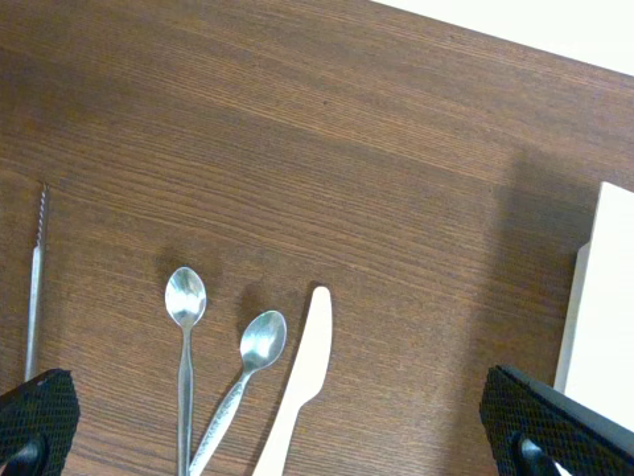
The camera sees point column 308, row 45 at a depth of 374 mm.
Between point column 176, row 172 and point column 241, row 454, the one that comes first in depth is point column 241, row 454.
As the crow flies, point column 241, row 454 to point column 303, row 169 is 209 mm.
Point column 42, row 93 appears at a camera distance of 319 mm.
